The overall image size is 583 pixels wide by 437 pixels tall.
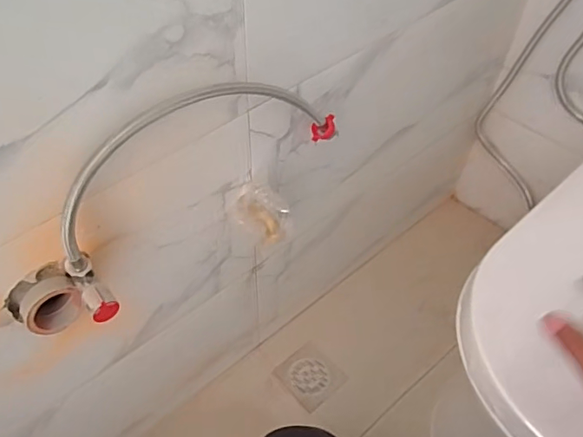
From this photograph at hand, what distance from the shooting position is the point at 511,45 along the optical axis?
97.3cm

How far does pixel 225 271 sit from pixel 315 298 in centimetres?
35.6

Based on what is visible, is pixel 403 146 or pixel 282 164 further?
pixel 403 146

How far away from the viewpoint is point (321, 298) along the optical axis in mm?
1073

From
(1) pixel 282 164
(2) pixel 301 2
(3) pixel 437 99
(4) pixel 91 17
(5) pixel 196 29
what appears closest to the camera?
(4) pixel 91 17

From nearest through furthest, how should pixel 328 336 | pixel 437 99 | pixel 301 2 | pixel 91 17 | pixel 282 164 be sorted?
pixel 91 17 < pixel 301 2 < pixel 282 164 < pixel 437 99 < pixel 328 336

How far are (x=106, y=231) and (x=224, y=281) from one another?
0.268 m

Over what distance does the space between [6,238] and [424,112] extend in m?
0.718

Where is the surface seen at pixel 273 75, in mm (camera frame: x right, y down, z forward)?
(-21, -159, 560)

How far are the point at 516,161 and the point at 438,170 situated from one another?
15.8 cm

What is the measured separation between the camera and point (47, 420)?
64.7 cm

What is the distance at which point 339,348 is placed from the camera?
100.9 centimetres

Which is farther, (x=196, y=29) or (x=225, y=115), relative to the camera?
(x=225, y=115)

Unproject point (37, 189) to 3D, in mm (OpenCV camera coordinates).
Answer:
(-232, -27, 432)

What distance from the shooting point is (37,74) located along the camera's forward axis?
1.198 ft

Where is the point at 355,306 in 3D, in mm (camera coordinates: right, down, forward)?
(130, 184, 1071)

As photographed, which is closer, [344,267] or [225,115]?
[225,115]

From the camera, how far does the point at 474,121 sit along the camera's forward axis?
1.086 metres

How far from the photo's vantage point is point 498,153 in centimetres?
113.8

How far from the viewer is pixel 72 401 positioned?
66.4 centimetres

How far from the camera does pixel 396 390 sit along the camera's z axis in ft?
3.165

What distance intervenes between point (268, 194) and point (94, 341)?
11.81 inches

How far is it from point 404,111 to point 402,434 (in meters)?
0.561
